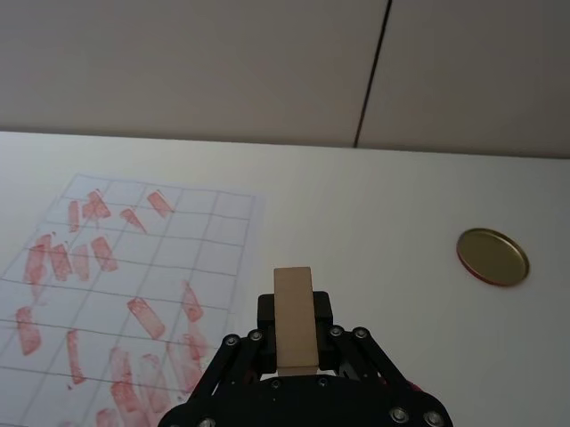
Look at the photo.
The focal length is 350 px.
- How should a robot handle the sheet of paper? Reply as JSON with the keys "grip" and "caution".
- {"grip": "pinch lightly by an edge", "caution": "avoid creasing or tearing it"}
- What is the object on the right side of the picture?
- A round gold lid
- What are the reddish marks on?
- The reddish marks are on a white sheet of paper with a grid drawn on it.
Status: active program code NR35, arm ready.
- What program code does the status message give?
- NR35
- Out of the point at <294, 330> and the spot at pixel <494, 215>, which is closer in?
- The point at <294, 330>
